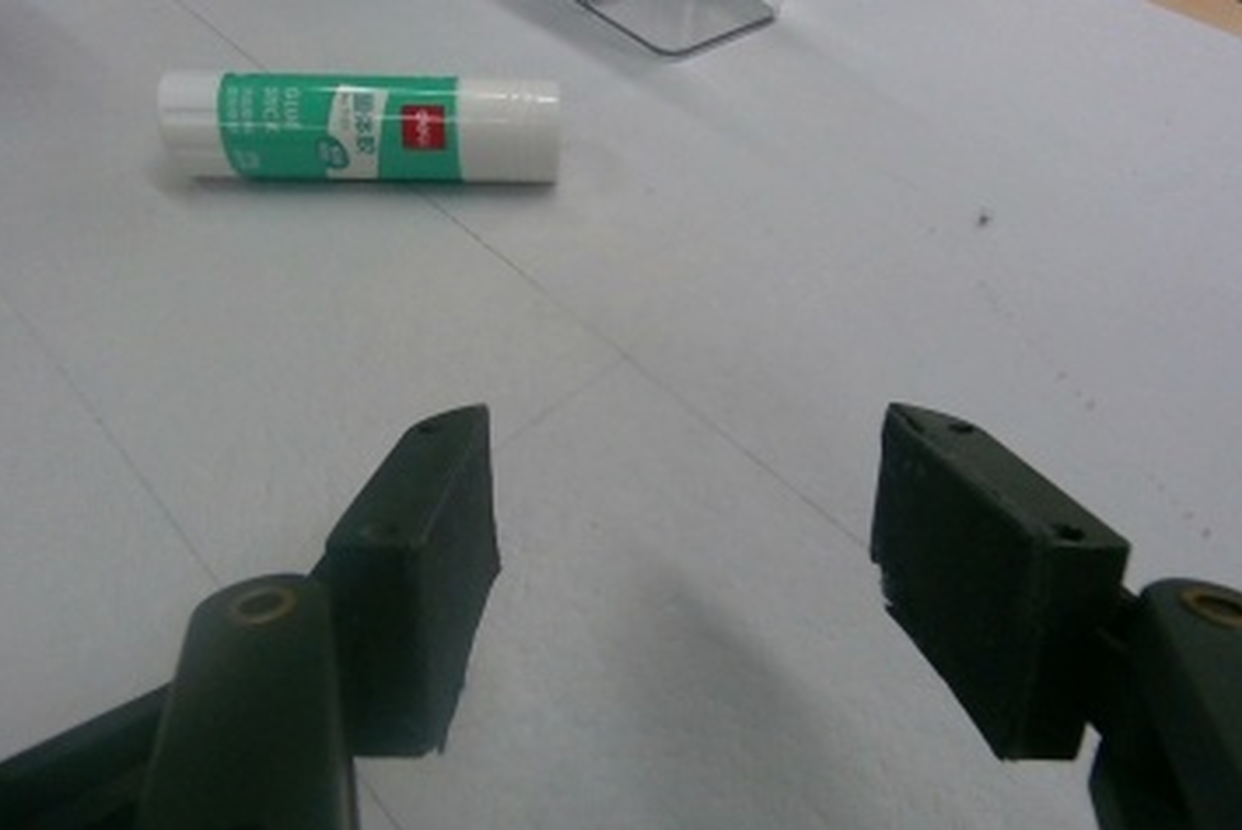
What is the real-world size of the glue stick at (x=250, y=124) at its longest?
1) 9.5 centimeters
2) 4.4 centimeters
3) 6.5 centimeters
1
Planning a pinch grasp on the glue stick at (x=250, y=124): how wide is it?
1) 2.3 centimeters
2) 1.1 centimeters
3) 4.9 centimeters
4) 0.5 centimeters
1
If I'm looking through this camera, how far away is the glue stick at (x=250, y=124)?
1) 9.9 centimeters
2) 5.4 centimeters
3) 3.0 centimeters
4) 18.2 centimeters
4
